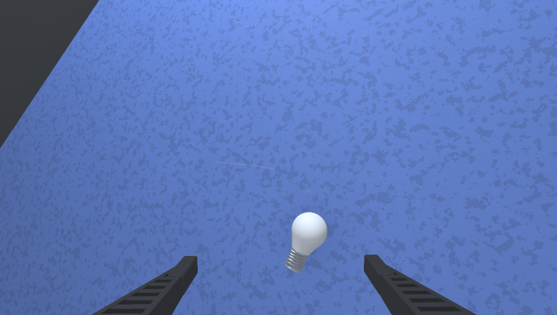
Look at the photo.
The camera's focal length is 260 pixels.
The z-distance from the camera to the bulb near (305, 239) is 18.6 centimetres.
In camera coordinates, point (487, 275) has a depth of 17.0 centimetres.
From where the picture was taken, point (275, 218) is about 22.2 centimetres away.
